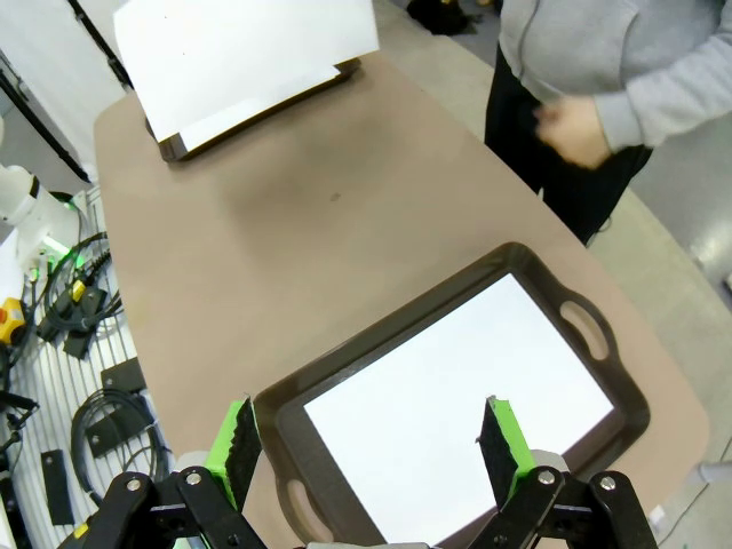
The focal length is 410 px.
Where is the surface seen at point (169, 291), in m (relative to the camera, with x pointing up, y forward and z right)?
(-0.012, 0.549, -0.285)

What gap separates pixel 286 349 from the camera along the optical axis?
495 millimetres

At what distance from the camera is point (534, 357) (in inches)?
17.72

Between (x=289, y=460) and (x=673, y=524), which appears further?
(x=673, y=524)

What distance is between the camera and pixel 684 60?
0.348 meters

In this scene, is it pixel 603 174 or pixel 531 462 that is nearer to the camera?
pixel 531 462

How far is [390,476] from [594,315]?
300 mm

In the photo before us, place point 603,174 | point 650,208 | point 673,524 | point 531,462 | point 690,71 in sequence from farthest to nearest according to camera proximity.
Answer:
point 650,208, point 673,524, point 603,174, point 690,71, point 531,462

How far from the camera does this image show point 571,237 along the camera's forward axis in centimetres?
51.5

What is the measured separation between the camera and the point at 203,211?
60.2 cm

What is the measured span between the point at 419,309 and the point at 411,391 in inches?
3.95

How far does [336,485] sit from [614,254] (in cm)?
152.7

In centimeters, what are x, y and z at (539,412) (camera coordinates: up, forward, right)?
(-14.6, 42.2, 19.4)

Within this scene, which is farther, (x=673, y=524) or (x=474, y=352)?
(x=673, y=524)

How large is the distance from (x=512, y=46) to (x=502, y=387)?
1.810 feet

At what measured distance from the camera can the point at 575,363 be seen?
0.440m

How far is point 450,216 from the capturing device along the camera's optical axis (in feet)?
1.796

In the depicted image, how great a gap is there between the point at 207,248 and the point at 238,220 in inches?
2.45

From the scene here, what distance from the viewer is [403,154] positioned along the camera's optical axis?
60.2cm

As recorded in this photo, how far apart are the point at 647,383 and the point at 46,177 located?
2.962 metres

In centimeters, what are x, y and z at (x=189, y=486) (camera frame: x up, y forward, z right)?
(-5.1, 8.8, -4.4)

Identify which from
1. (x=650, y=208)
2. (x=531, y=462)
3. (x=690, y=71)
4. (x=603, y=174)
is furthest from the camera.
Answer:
(x=650, y=208)

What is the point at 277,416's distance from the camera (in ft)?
1.485
